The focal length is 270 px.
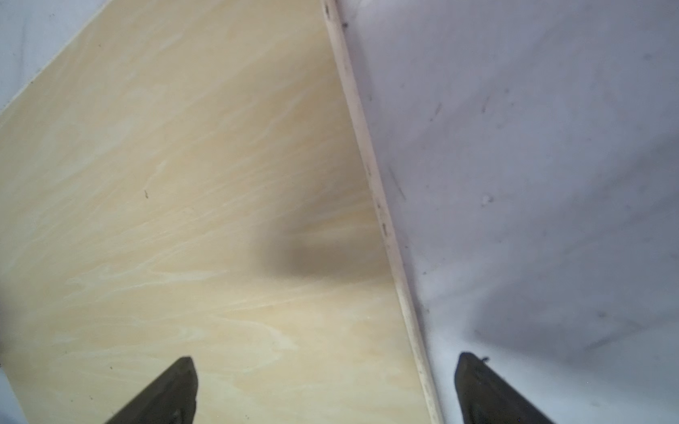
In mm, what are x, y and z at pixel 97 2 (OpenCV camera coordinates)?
(-123, -99, 130)

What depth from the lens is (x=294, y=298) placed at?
128mm

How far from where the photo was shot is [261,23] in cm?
10.3

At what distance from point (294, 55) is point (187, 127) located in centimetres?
6.2

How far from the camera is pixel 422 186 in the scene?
0.103 m

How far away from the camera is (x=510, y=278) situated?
0.101 meters

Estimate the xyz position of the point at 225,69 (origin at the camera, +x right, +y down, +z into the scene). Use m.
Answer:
(-0.048, -0.056, 0.112)

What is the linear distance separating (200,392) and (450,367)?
154 millimetres

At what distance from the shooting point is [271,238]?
12.4 cm

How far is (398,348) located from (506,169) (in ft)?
0.255

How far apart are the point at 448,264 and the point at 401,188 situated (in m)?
0.033

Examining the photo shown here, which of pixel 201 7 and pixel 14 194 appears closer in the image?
pixel 201 7

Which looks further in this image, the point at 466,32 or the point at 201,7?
the point at 201,7

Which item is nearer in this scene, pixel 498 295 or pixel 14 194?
pixel 498 295

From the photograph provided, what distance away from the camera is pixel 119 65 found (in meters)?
0.129

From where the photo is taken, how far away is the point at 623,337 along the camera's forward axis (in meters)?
0.094

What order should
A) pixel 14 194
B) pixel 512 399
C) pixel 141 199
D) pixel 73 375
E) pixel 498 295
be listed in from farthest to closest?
pixel 73 375 > pixel 14 194 > pixel 141 199 > pixel 498 295 > pixel 512 399

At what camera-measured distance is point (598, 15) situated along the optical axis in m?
0.079

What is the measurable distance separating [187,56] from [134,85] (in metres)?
0.037

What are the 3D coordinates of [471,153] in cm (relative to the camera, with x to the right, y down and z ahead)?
(4.4, -1.8, 9.6)

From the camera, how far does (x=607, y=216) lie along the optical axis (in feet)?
0.291

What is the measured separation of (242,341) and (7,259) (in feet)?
0.799

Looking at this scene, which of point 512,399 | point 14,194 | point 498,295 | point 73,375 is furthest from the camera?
point 73,375
